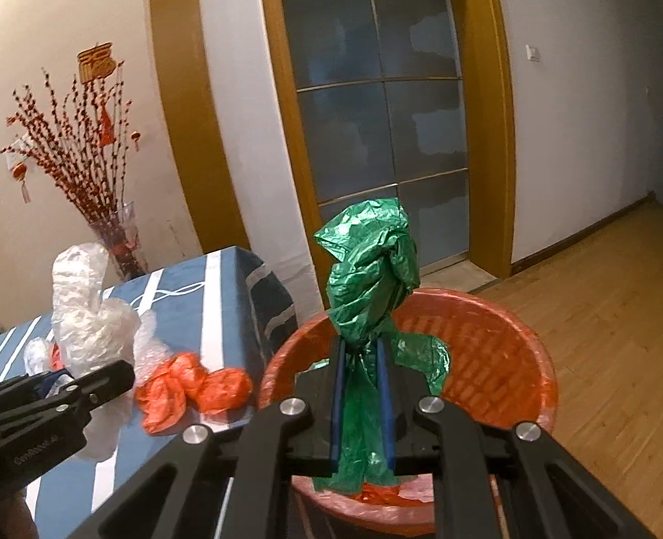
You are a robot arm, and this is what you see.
Measured point to point, point (121, 316) and the green plastic bag seen at (368, 281) are 16.6 centimetres apart.
Judging by eye, the orange bag seen at (193, 391) is 25.9 centimetres from the camera.
Relative to the camera, the green plastic bag seen at (368, 281) sits at a depth of 11.8 centimetres.
Relative to the camera, the glazed door seen at (378, 101) sits at a depth of 127.5 centimetres.
Comparing the orange basket seen at (512, 344) with point (605, 335), the nearer to the camera is the orange basket seen at (512, 344).
distance from the orange bag seen at (193, 391) to the glazed door seen at (378, 101) is roughly 137.9 centimetres
Point (204, 36) lies at roughly 72.2 centimetres from the camera.
Seen from the camera, point (189, 202) lies at a depth of 92.8 centimetres.
